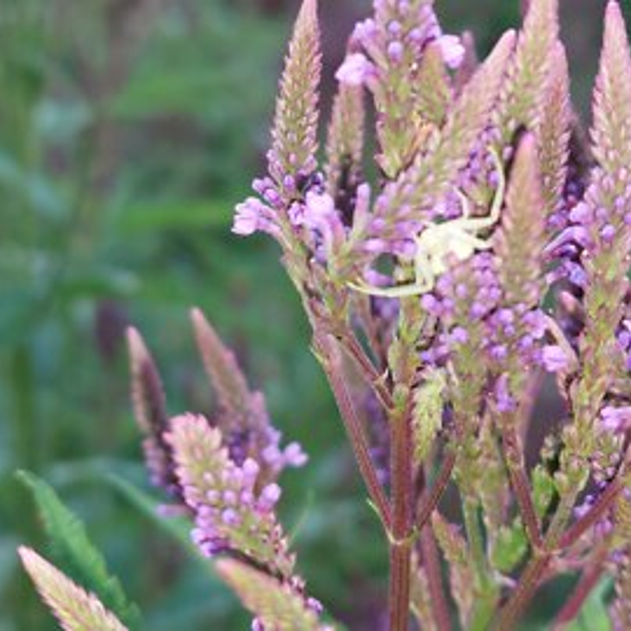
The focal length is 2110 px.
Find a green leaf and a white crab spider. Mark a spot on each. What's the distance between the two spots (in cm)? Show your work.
Green leaf: at (428, 410), depth ≈ 24.1 cm
White crab spider: at (445, 244), depth ≈ 23.3 cm
Difference across the image ≈ 1.9 cm
Depth difference = 24.1 − 23.3 = 0.8 cm
Distance = √(difference across the image² + depth difference²) = √(1.9² + 0.8²) = 2.1 cm
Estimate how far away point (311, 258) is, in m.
0.246
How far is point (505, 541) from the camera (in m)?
0.270
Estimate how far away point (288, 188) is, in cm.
24.4
